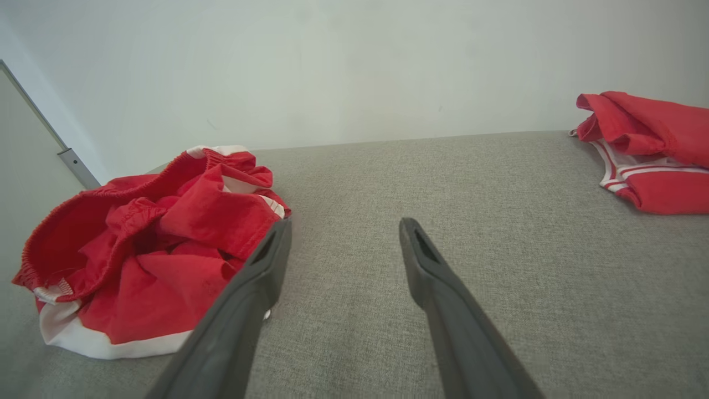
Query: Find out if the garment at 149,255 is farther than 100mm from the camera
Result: Yep
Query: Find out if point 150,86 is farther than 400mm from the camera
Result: Yep
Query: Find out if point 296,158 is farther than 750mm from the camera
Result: Nope
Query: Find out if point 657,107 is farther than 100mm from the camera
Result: Yep
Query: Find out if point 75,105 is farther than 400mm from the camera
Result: Yep
